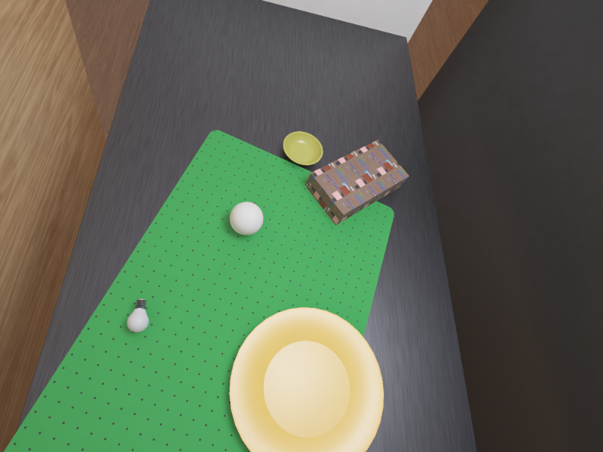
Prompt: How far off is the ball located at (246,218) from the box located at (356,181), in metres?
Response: Roughly 0.223 meters.

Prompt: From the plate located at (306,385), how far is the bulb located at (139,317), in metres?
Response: Roughly 0.255 meters.

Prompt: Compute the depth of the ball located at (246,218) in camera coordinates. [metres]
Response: Roughly 0.610 meters.

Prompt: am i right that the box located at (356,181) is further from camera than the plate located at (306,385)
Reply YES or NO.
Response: YES.

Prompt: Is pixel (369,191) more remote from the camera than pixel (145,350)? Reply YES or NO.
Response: YES.

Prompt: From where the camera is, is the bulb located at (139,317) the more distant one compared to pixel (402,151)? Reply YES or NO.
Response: NO.

